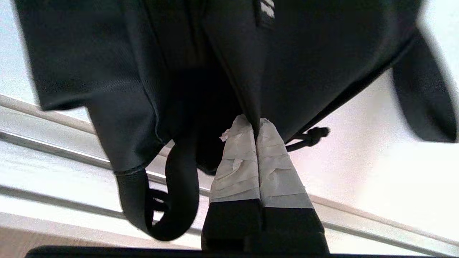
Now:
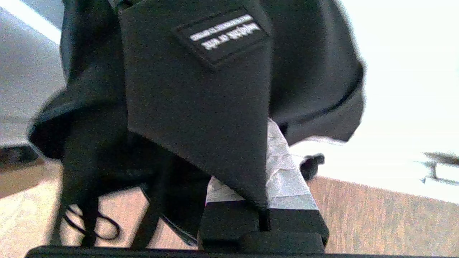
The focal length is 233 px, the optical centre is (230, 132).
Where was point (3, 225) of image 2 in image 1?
out of view
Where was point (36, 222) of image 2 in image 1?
out of view
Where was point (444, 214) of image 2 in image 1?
out of view
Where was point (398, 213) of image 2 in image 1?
out of view
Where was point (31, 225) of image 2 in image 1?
out of view
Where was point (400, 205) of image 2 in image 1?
out of view
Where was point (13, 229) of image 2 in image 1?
out of view
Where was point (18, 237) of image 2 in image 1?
out of view
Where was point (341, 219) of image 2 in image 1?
out of view
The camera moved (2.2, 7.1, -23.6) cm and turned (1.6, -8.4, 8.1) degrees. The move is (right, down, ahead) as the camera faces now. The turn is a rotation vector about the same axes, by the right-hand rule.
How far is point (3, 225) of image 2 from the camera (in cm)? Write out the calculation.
Match in image 1: out of view, so can't triangulate
Depth ≈ 43.7 cm
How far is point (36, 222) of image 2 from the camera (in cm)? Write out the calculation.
Match in image 1: out of view, so can't triangulate
Depth ≈ 44.9 cm
